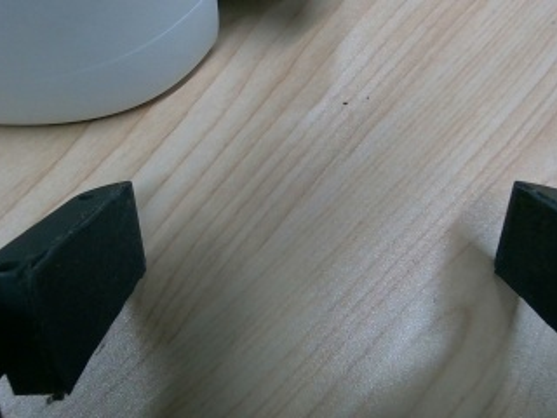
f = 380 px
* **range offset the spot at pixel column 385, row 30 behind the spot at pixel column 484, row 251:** 30mm
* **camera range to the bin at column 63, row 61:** 91mm
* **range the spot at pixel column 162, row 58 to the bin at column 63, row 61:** 24mm
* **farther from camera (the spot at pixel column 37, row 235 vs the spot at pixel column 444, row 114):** the spot at pixel column 444, row 114
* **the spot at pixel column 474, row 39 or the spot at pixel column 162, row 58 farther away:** the spot at pixel column 474, row 39
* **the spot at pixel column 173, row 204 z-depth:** 105mm
